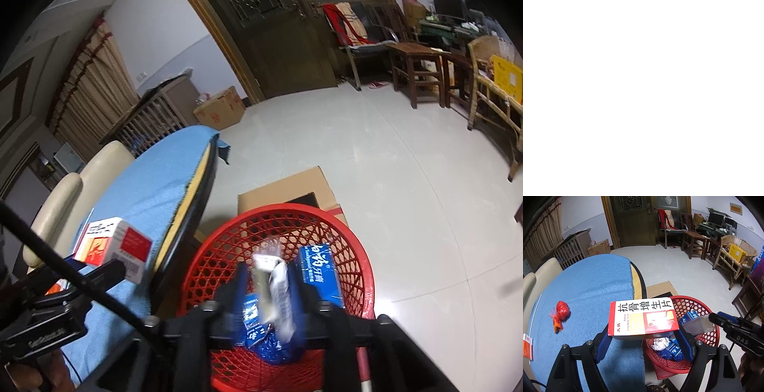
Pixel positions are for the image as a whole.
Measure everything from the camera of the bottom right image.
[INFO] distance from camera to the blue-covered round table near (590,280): 0.34 m
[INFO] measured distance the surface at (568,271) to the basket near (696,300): 0.77 m
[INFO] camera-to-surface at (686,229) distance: 1.42 m
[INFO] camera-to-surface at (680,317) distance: 0.35 m
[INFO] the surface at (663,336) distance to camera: 0.11 m
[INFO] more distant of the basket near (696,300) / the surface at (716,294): The surface at (716,294)
